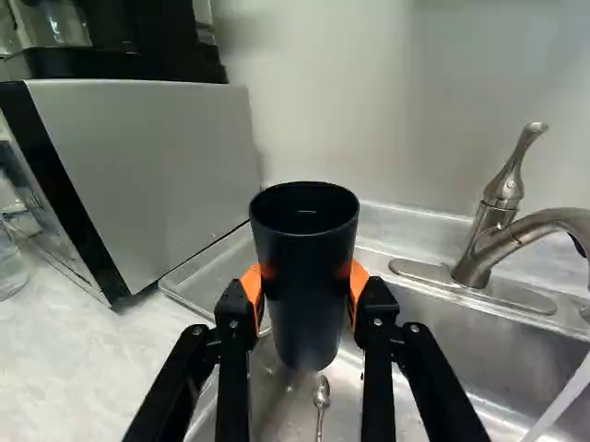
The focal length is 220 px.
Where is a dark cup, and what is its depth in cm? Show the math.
Position in the image: (304, 221)
Edges: (296, 368), (306, 182)
Span in the image = √((306 − 296)² + (368 − 182)²) = 186 px
Actual span ≈ 13.5 cm
Depth = focal length × actual span / span in the image = 220 × 13.5 / 186 = 16.0 cm
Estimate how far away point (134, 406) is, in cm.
24.0
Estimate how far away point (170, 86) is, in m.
0.325
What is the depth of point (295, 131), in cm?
52.8
